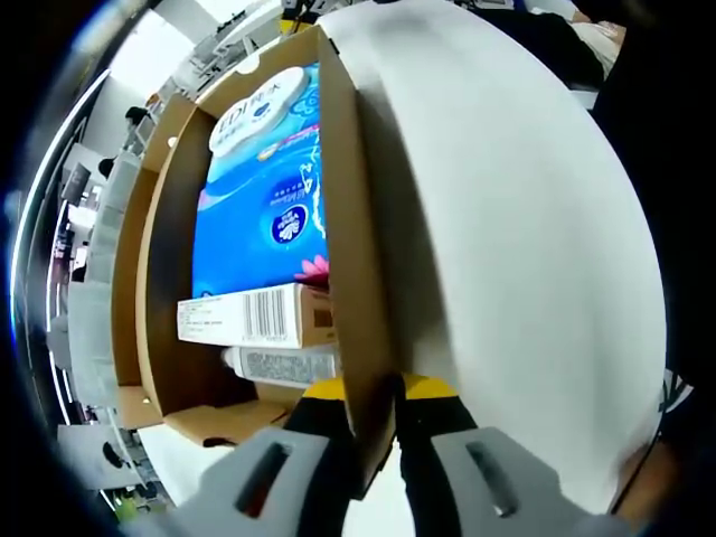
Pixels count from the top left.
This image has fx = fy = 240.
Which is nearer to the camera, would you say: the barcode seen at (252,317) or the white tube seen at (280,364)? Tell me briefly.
Looks like the barcode.

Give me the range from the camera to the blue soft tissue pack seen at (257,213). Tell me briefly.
Somewhere near 0.120 m.

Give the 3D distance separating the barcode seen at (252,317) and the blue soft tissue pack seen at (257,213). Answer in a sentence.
I'd say 0.058 m.

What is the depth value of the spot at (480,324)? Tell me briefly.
0.133 m.

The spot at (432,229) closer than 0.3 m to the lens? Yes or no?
yes

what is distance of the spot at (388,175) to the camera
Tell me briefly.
Somewhere near 0.169 m.

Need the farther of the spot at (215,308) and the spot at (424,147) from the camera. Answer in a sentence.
The farther one is the spot at (424,147).

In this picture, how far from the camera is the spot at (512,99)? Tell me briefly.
Maybe 0.148 m.

